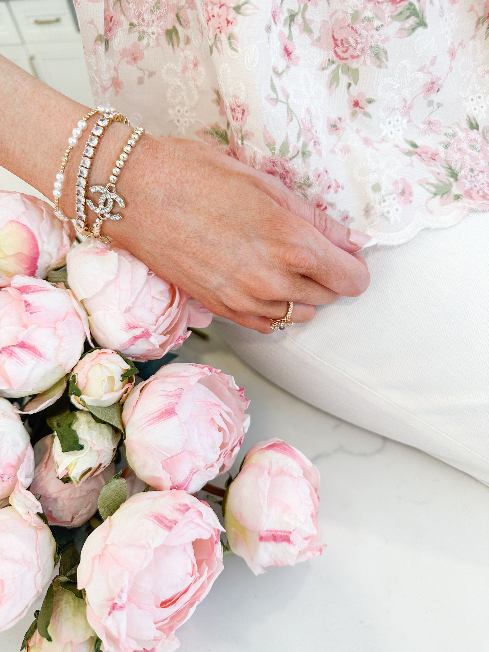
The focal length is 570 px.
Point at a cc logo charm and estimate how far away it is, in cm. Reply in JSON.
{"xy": [105, 202], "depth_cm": 28.2}
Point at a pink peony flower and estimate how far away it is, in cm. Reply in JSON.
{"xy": [130, 302], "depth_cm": 26.0}
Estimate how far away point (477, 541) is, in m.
0.314
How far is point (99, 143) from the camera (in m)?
0.282
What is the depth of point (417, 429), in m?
0.321
